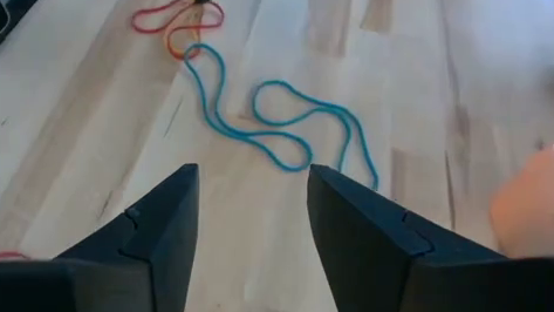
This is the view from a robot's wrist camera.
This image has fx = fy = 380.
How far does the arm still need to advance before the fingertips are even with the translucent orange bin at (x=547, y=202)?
95 millimeters ahead.
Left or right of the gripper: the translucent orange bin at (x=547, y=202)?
For the translucent orange bin at (x=547, y=202), it's right.
